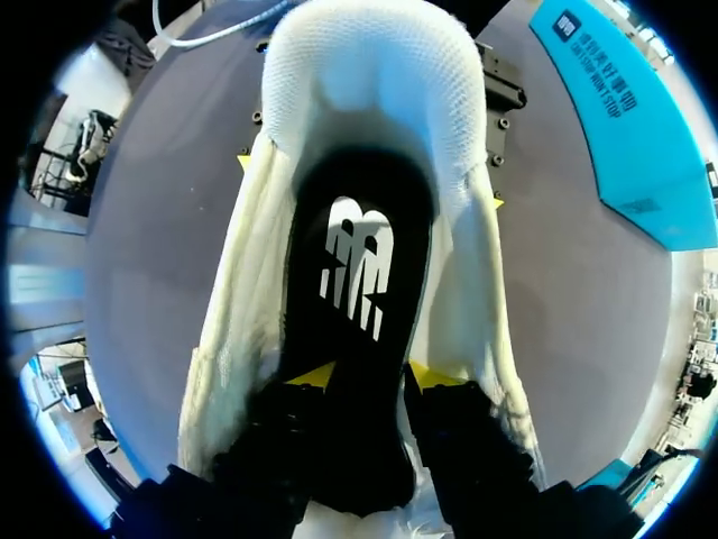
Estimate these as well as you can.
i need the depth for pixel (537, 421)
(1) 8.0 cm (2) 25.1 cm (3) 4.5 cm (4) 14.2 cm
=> (4) 14.2 cm
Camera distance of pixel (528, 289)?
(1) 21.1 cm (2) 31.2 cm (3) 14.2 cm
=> (3) 14.2 cm
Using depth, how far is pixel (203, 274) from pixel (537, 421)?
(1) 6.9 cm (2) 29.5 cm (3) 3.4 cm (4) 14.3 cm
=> (2) 29.5 cm
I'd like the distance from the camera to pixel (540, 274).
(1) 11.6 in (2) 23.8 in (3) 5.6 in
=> (3) 5.6 in
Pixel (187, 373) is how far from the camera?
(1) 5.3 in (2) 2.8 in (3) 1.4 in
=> (1) 5.3 in
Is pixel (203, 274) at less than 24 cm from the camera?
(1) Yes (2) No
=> (1) Yes
